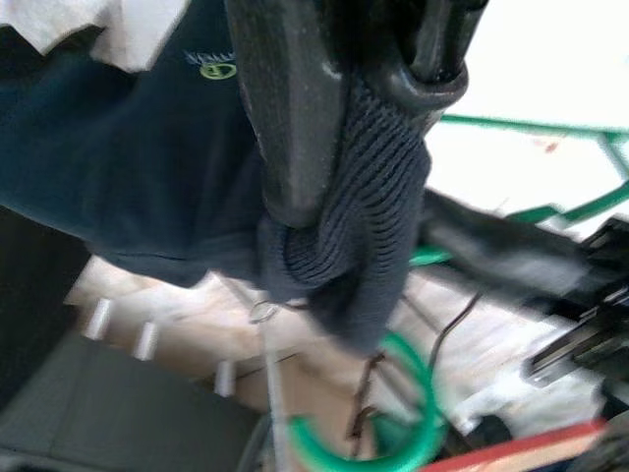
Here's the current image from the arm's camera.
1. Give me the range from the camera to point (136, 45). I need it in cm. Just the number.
79.6
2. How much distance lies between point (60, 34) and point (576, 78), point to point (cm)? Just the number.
110.9
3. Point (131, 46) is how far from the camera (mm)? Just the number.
796
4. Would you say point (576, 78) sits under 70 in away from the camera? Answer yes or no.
Yes
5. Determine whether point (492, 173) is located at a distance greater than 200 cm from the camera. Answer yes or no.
No
